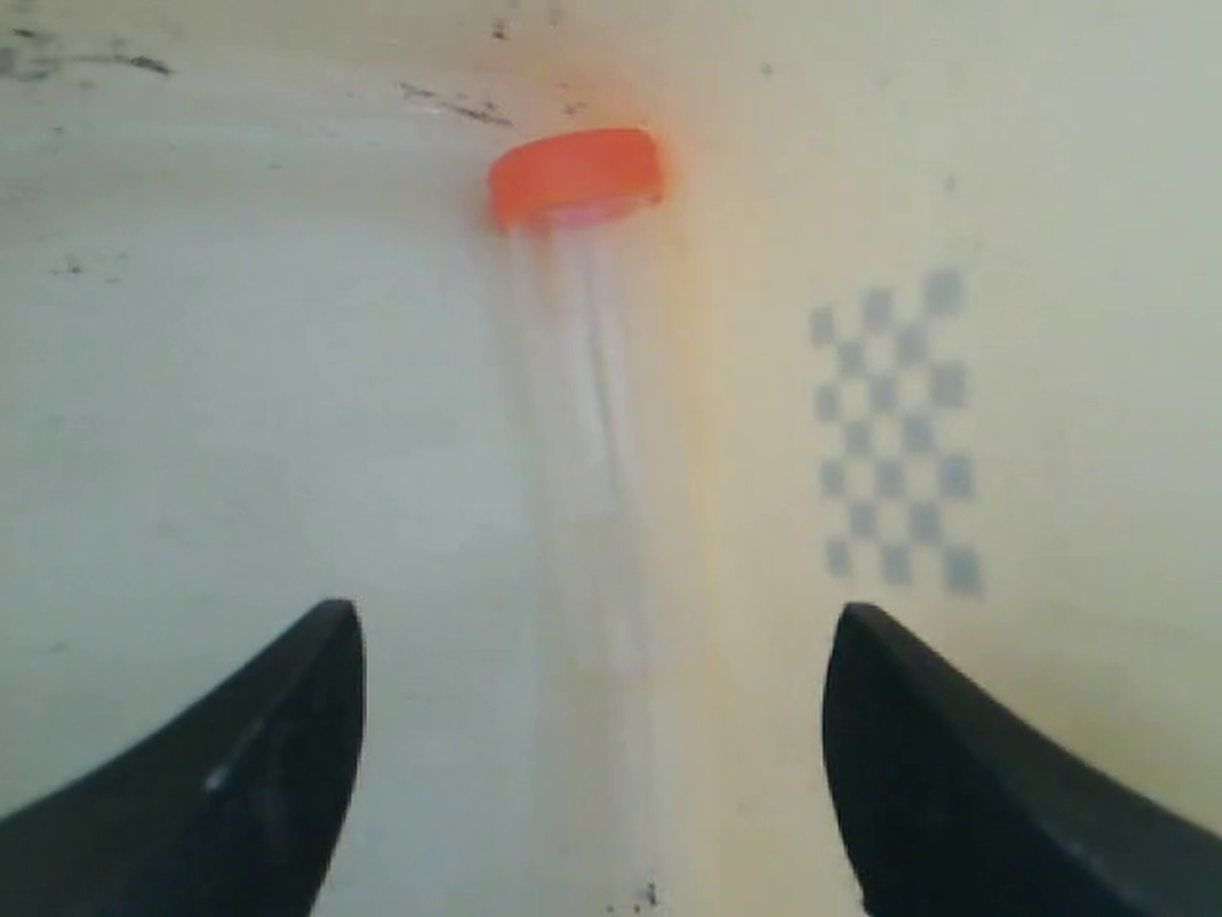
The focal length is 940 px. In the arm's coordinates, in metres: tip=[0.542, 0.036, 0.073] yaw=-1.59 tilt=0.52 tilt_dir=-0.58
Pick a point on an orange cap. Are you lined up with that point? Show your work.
Orange cap: at (613, 163)
Going straight down, the gripper lands at: (501, 604)
Gap right in the image ≈ 0.016 m
Gap up in the image ≈ 0.088 m
Image right, in the arm's axes = (cos(yaw), sin(yaw)) = (cos(-1.59), sin(-1.59)) = (-0.019, -1.000)
Image up, in the arm's axes = (-sin(yaw), cos(yaw)) = (1.000, -0.019)
Move = gap right × image right + gap up × image up = 0.016 × (-0.019, -1.000) + 0.088 × (1.000, -0.019) = (0.088, -0.018) m
Target = tip + move = (0.542, 0.036) + (0.088, -0.018) = (0.630, 0.018) m
Length of the move = √(0.088² + (-0.018)²) = 0.090 m
Lined up (within 0.02 m)? 0.090 ≥ 0.02, so no
